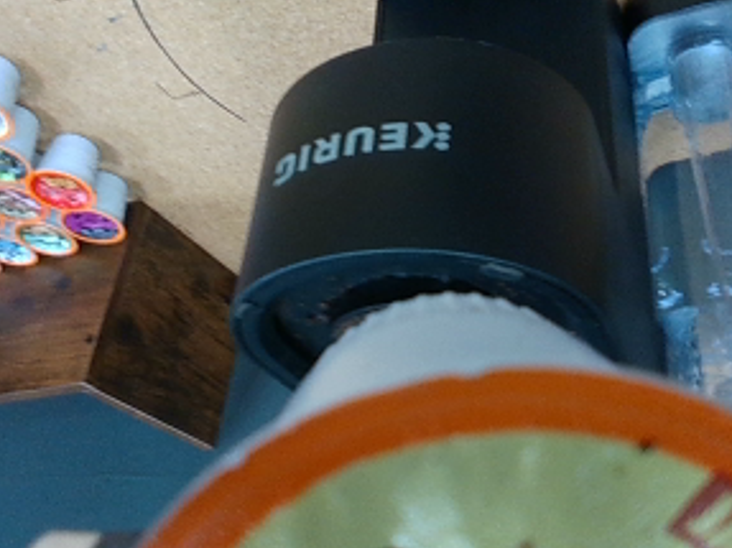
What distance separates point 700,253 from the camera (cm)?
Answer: Around 35.3 cm.
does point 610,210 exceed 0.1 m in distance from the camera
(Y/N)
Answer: Y.
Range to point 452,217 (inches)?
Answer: Around 8.0 in.
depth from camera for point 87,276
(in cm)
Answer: Around 66.1 cm.
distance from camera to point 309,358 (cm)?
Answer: Around 28.0 cm.
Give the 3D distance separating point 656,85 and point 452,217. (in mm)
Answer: Around 271 mm.
